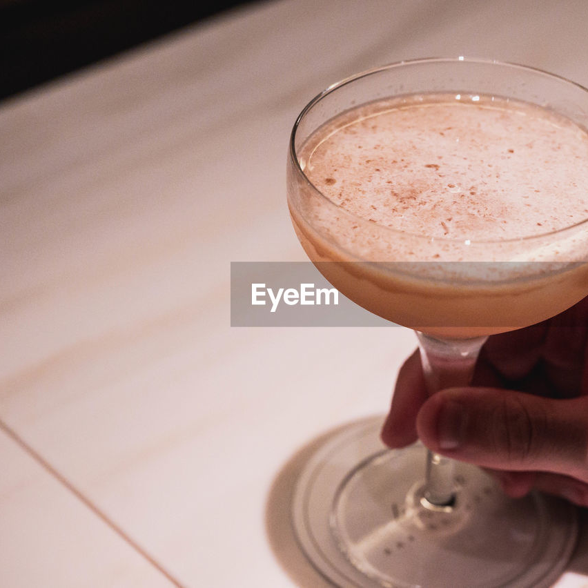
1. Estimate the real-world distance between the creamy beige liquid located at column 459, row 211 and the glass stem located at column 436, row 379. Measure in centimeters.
About 7.3 centimeters.
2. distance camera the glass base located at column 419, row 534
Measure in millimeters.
About 406 millimeters.
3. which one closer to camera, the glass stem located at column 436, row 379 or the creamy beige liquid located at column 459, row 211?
The creamy beige liquid.
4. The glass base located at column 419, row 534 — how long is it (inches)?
About 3.4 inches.
